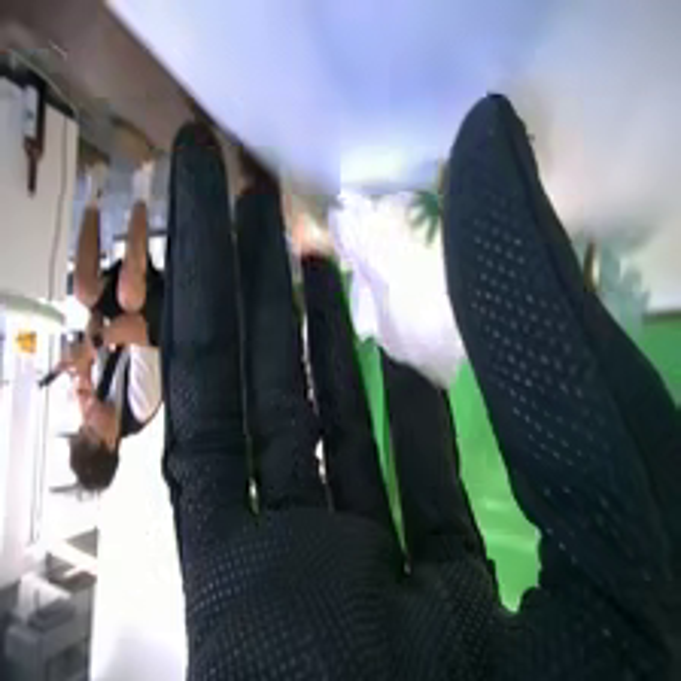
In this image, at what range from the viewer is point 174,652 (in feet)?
9.118

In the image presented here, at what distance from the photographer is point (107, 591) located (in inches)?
120.02

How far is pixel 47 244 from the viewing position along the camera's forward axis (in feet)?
4.833

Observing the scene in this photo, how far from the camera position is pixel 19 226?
1.375m

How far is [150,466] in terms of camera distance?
2959 mm

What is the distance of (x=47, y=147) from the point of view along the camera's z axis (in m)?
1.463
